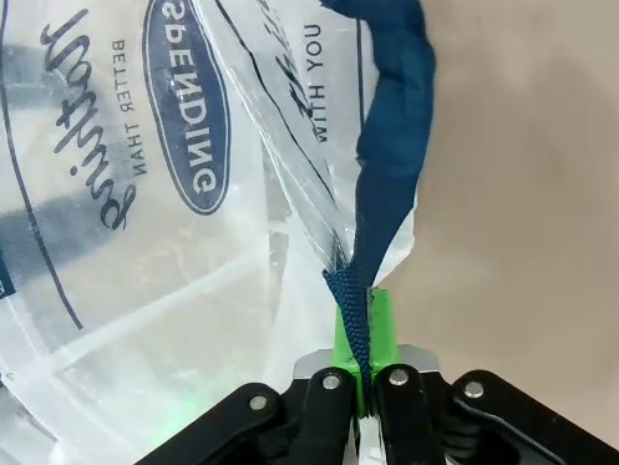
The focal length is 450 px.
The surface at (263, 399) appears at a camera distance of 10.3 cm.
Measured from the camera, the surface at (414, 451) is 7.8 cm away.
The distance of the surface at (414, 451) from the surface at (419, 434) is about 0.5 cm.
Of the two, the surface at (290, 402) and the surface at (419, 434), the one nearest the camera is the surface at (419, 434).
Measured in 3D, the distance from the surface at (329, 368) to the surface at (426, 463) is 3.8 cm.
